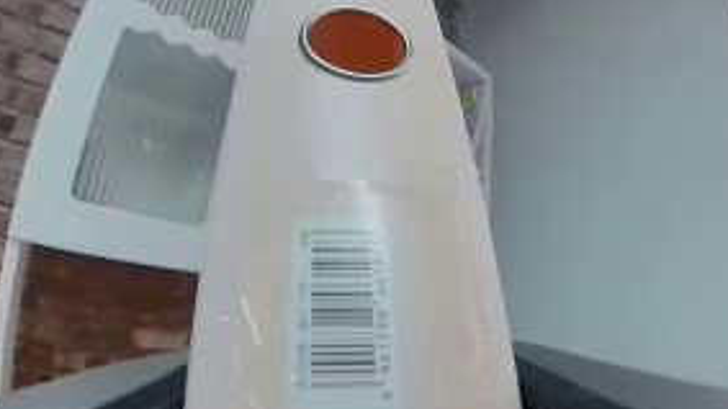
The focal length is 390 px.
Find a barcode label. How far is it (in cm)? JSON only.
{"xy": [343, 266], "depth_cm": 8.7}
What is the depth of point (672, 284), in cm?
85.9
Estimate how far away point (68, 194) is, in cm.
40.5
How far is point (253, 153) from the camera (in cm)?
10.2
